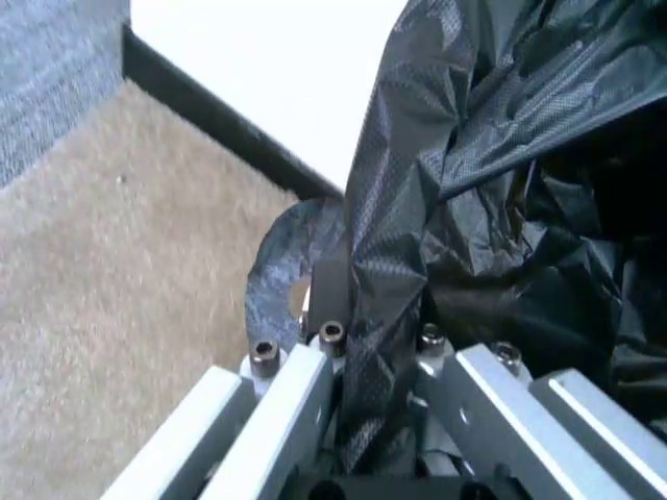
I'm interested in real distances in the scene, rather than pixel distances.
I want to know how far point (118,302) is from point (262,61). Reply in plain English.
Around 26.8 cm.

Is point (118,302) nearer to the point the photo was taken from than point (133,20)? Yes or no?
yes

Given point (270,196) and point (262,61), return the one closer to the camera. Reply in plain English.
Should be point (262,61).

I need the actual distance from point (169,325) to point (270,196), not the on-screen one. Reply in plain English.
It comes to 20.0 cm.

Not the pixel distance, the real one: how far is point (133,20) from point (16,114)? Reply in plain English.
About 16.0 cm apart.

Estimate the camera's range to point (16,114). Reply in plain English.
Approximately 39.1 cm.

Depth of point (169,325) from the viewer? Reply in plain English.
Estimated at 37.4 cm.

